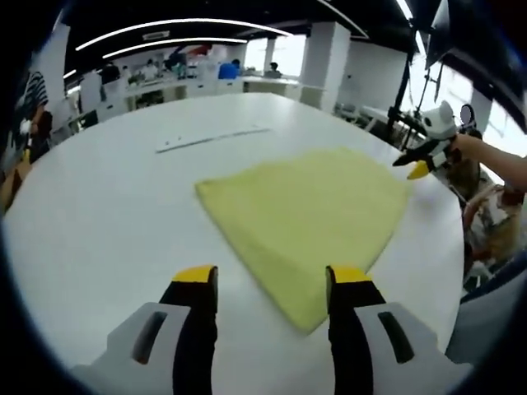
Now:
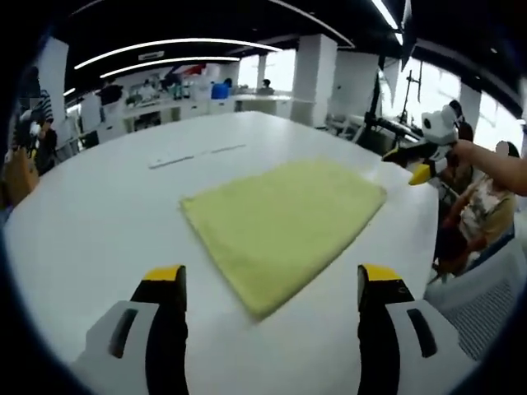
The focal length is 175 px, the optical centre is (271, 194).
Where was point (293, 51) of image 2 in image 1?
[304, 37]
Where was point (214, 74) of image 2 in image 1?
[220, 55]
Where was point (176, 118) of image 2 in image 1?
[181, 96]
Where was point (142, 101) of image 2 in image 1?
[145, 80]
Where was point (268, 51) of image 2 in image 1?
[278, 35]
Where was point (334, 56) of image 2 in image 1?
[347, 45]
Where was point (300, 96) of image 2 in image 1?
[309, 82]
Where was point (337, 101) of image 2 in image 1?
[347, 91]
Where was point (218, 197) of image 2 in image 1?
[253, 201]
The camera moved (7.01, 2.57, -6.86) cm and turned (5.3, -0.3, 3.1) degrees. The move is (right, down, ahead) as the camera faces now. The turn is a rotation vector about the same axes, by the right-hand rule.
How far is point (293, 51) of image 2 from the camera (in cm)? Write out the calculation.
In image 1: (304, 37)
Lens distortion: too large to triangulate
Depth by eye ≈ 381.0 cm
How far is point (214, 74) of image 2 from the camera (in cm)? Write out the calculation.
In image 1: (220, 55)
Lens distortion: too large to triangulate
Depth by eye ≈ 493.2 cm
